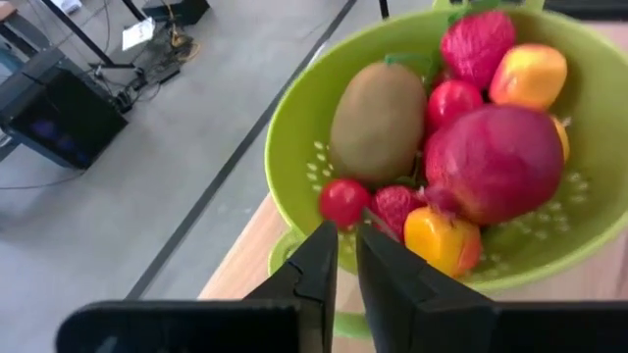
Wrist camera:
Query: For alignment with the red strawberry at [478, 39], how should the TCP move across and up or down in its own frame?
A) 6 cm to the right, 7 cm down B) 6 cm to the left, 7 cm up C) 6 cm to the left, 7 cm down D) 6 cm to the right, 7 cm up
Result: D
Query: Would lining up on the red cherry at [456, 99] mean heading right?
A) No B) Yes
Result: B
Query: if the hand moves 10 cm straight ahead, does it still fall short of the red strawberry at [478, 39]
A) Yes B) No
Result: B
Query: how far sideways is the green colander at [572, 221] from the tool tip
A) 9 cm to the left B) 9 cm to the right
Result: B
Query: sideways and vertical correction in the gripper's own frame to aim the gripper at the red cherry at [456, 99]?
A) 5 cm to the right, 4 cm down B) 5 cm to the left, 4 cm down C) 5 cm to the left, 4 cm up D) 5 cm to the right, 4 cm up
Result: D
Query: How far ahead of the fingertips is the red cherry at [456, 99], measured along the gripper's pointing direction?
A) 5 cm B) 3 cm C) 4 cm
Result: A
